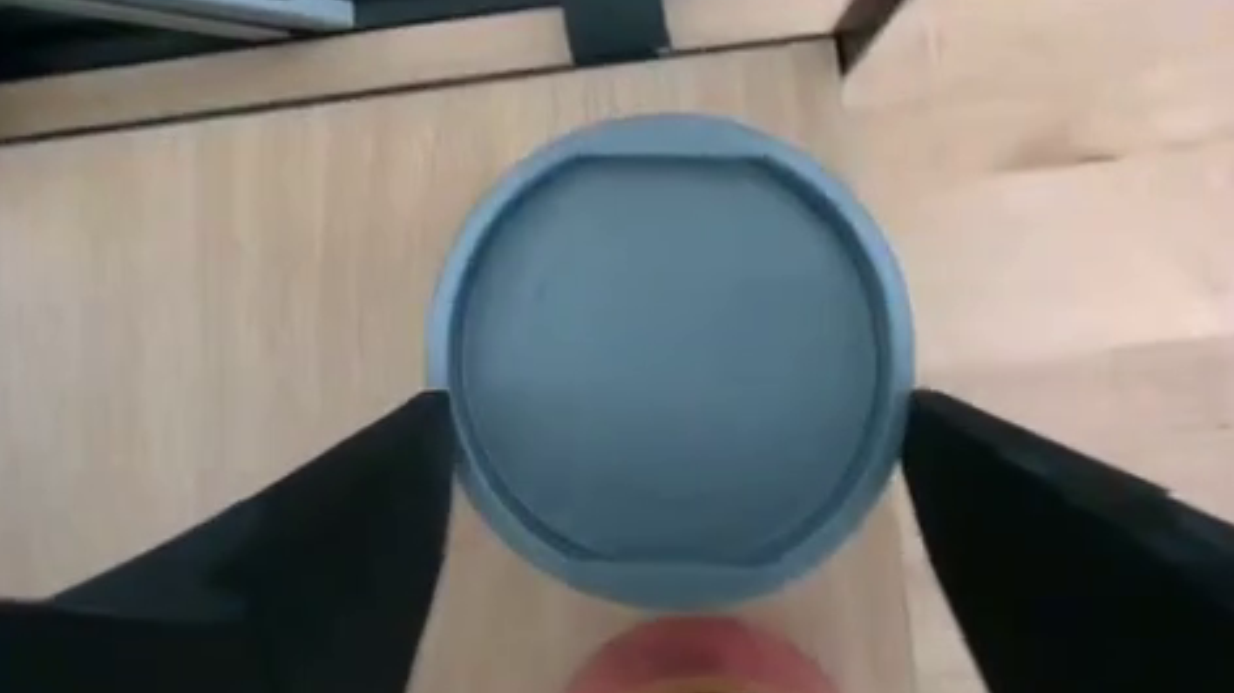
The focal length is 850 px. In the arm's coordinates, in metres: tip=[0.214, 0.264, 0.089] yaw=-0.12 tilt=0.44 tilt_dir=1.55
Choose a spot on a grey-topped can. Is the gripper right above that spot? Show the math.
Grey-topped can: pixel (670, 356)
Spot straight below the gripper: (692, 422)
Offset right in the picture ≈ -0.003 m
Offset up in the picture ≈ 0.009 m
Picture right, in the arm's axes = (cos(yaw), sin(yaw)) = (cos(-0.12), sin(-0.12)) = (0.993, -0.120)
Picture up, in the arm's axes = (-sin(yaw), cos(yaw)) = (0.120, 0.993)
Move = offset right × picture right + offset up × picture up = -0.003 × (0.993, -0.120) + 0.009 × (0.120, 0.993) = (-0.002, 0.009) m
Target = tip + move = (0.214, 0.264) + (-0.002, 0.009) = (0.212, 0.273) m
Distance to move = √((-0.002)² + 0.009²) = 0.009 m
Lined up (within 0.02 m)? 0.009 < 0.02, so yes
